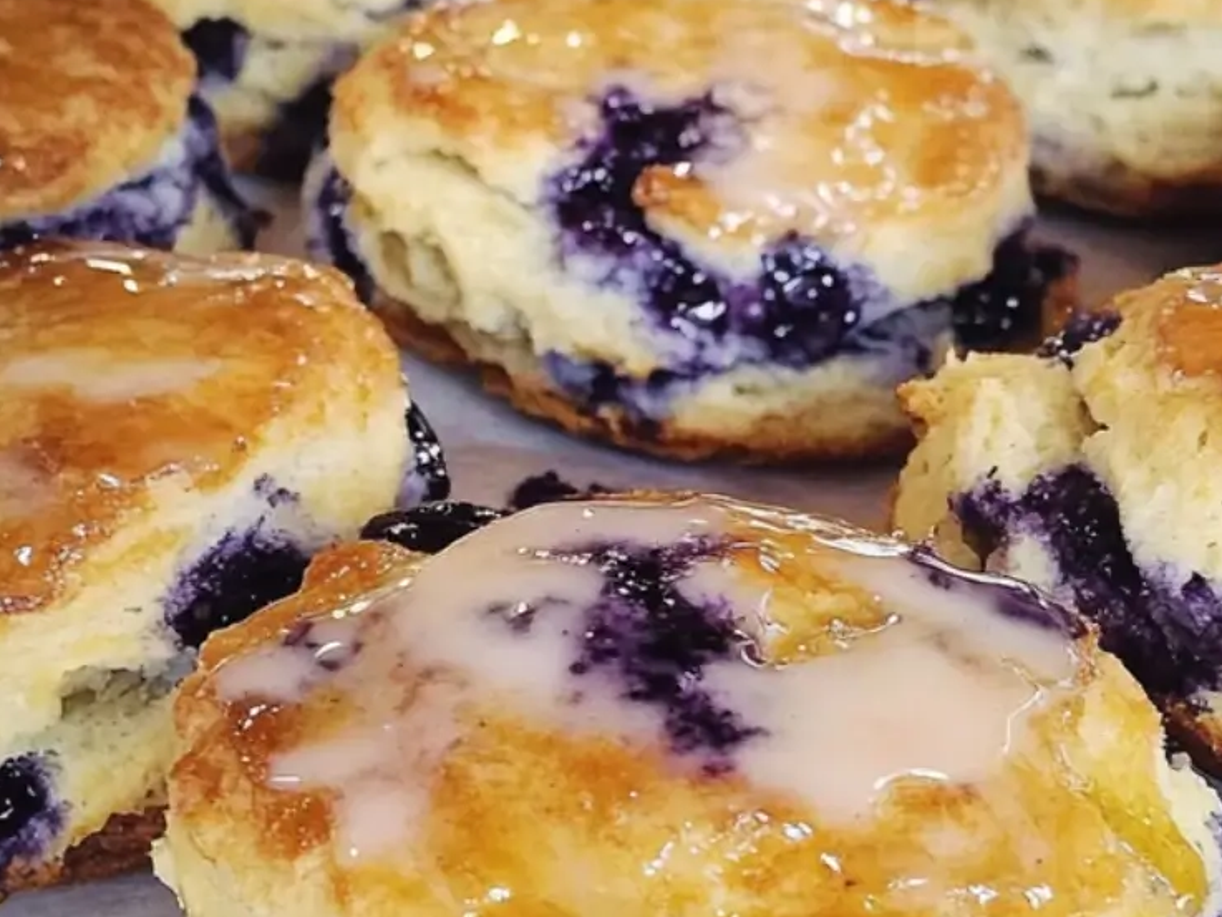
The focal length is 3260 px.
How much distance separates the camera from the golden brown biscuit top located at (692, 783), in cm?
Its depth is about 21.9 cm.
